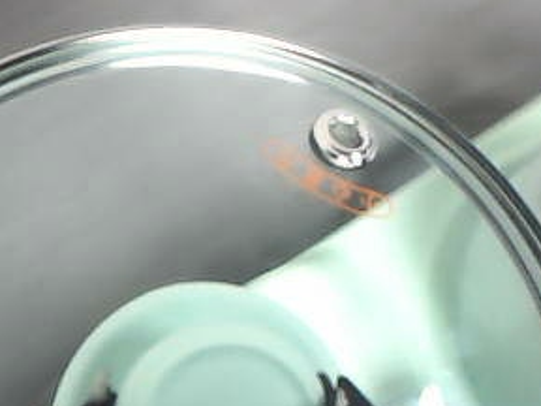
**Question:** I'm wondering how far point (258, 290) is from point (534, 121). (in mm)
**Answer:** ~142 mm

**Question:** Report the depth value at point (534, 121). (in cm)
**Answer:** Somewhere near 37.2 cm.

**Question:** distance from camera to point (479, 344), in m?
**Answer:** About 0.212 m.

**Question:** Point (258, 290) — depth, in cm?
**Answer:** 32.9 cm or so.

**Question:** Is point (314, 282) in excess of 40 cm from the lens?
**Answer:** No

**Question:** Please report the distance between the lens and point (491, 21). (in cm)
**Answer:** The camera is 44.2 cm from point (491, 21).

